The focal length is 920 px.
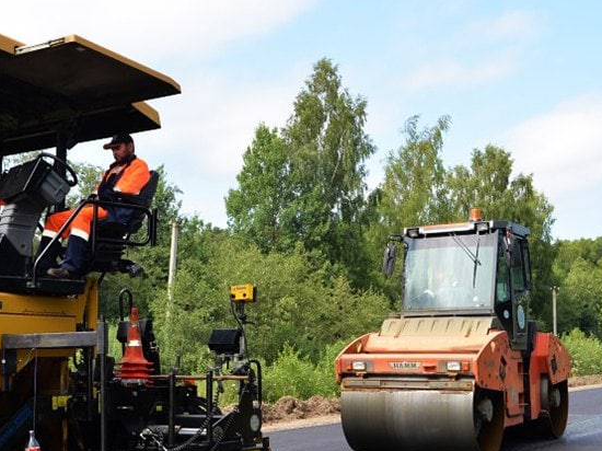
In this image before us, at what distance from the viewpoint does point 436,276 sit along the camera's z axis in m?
10.6

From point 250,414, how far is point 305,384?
11.6 metres

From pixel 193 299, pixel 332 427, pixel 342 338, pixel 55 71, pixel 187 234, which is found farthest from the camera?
pixel 187 234

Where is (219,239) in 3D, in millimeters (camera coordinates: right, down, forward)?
(-3573, 595, 40110)

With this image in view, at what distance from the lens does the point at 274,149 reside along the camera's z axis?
41484 mm

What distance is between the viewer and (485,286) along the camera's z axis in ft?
33.7

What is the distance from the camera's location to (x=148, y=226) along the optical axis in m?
6.64

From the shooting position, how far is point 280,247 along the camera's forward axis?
3974 centimetres

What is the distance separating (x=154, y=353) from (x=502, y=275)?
4694 mm

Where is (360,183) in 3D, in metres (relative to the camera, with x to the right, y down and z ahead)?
(2.74, -1.96, 42.83)

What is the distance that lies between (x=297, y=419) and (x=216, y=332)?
7793mm

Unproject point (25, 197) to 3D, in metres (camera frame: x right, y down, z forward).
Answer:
(-1.68, -0.17, 5.52)

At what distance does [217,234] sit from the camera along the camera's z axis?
143 ft

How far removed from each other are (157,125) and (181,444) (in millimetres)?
2314

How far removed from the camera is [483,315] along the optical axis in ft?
33.3

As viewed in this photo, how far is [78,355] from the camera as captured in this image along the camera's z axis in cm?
647

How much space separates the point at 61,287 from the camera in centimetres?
577

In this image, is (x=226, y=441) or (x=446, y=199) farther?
(x=446, y=199)

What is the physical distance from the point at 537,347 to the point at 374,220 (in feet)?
106

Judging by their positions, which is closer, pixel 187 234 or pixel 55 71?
pixel 55 71

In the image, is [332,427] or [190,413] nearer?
[190,413]

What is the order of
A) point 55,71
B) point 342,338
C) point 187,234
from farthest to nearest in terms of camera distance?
point 187,234 > point 342,338 > point 55,71

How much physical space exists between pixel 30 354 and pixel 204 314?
51.5ft
